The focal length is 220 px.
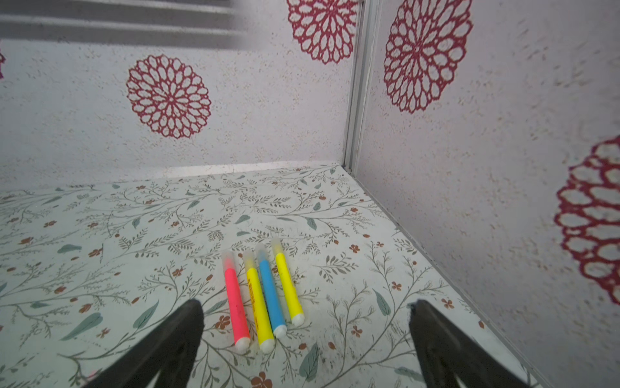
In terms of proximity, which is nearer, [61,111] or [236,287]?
[236,287]

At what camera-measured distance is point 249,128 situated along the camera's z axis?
578 millimetres

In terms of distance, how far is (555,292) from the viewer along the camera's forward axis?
0.238m

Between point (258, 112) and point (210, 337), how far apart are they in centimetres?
47.2

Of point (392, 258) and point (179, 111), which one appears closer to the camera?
point (392, 258)

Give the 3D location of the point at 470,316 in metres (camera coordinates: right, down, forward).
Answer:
(0.197, 0.145, 0.262)

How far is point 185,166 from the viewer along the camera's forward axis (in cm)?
57.7

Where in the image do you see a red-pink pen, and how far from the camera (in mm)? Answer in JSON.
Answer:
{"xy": [236, 302], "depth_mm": 254}

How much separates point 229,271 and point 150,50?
1.534ft

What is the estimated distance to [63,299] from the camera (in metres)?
0.264

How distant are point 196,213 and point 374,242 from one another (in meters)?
0.332

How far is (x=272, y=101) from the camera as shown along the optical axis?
56.1 centimetres

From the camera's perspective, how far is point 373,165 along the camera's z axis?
57.9 centimetres

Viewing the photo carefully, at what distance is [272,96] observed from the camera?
55.7 cm

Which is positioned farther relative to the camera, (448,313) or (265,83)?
(265,83)

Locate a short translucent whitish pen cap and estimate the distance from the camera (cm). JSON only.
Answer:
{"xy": [261, 250], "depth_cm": 32.9}

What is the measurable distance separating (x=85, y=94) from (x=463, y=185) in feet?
2.453

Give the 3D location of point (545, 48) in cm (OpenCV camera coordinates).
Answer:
(25.4, -14.0, 23.0)

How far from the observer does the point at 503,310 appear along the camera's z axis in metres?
0.293
